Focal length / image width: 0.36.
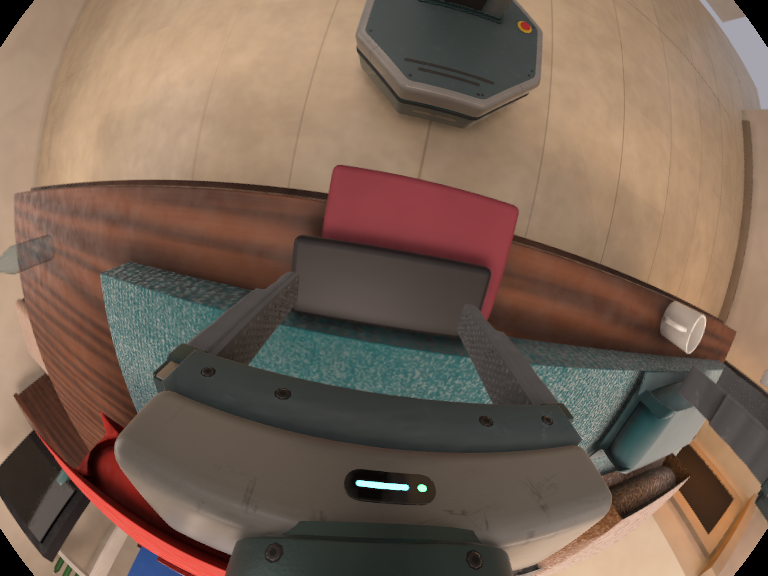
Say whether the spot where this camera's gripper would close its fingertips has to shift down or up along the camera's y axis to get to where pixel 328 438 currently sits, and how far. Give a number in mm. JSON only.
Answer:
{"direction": "down", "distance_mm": 25}

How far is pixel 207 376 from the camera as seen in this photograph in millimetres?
64

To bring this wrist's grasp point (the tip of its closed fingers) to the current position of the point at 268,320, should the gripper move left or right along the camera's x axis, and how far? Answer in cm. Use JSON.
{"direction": "left", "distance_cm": 6.4}

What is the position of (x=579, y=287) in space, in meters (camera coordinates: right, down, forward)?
(0.297, -0.001, 0.341)

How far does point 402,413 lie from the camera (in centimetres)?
6.9

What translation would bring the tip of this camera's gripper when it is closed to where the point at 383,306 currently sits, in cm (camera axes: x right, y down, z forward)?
(0.2, 0.8, 8.7)

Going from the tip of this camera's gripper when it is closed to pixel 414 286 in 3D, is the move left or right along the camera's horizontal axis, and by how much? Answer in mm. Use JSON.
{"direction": "right", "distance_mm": 35}

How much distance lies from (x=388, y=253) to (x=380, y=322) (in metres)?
0.077

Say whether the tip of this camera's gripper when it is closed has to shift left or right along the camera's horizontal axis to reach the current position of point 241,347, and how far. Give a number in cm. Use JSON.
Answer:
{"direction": "left", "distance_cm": 6.3}

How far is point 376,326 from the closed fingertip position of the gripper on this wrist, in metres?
0.103

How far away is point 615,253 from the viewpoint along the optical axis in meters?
0.947

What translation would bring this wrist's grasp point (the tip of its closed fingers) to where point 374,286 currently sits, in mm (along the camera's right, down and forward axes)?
(-8, -13, 80)

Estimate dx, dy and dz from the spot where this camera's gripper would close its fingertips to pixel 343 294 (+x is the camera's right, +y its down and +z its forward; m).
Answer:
(-0.041, -0.005, 0.083)

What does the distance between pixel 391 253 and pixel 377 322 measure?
0.078m

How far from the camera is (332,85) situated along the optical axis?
2.531 feet

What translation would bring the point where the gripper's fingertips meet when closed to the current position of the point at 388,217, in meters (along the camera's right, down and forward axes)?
(0.007, -0.087, 0.078)

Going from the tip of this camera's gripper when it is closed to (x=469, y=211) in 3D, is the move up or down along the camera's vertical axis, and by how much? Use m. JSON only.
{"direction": "up", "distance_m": 0.096}

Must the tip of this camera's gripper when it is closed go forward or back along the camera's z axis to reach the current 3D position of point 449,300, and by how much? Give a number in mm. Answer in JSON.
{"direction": "forward", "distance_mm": 84}

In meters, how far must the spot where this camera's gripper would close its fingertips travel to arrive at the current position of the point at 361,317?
0.096

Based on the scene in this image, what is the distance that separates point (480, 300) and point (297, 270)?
0.203 metres
